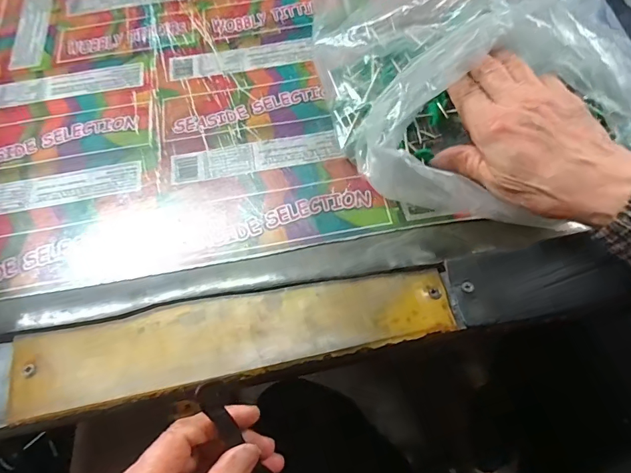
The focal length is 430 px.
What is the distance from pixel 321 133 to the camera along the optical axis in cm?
35.7

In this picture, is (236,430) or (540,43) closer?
(236,430)

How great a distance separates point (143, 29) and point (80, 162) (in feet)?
0.53

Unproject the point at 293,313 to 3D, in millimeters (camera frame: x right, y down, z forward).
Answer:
(-14, 52, 282)

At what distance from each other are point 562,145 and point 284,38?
278mm

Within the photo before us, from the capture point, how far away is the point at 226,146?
35.7cm

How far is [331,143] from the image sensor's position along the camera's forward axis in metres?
0.35

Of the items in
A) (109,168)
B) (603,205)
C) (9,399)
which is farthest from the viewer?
(109,168)

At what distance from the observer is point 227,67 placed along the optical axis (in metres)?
0.40

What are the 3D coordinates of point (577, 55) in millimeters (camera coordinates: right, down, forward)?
(183, -125, 295)

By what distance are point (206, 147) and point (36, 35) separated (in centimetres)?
23.9

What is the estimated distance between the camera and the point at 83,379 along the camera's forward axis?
0.27 meters

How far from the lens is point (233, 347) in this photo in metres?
0.28

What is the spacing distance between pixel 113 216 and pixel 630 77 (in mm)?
390

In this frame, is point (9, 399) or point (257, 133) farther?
point (257, 133)

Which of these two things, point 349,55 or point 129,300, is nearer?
point 129,300

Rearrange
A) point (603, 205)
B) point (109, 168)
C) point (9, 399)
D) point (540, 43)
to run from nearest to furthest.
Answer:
point (603, 205) < point (9, 399) < point (540, 43) < point (109, 168)

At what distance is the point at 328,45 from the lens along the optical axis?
1.242ft

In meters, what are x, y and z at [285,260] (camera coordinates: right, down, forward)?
(-0.021, 0.018, 0.301)

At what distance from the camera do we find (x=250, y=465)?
231 mm

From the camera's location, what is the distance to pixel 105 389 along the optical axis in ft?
0.89

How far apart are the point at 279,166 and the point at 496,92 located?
0.17m

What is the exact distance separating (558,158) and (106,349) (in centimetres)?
30.6
